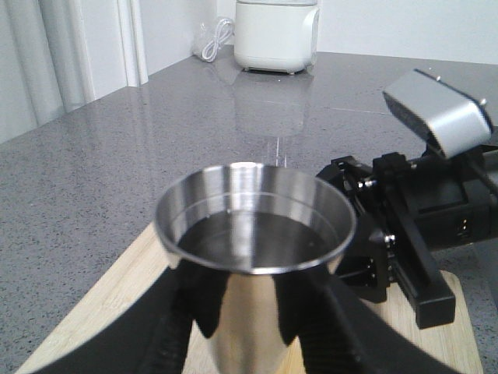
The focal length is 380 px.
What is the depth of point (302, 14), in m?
0.928
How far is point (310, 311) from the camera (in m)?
0.098
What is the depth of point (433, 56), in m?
1.237
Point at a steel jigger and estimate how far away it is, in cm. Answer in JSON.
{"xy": [252, 234], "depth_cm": 11.2}
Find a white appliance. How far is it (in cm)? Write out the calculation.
Position in the image: (275, 35)
Endpoints: (234, 37), (317, 37)
Apparent span = 317 - 234 = 83 px
Physical span: about 21.1 cm
Distance = focal length * physical span / apparent span = 380 * 21.1 / 83 = 96.6 cm
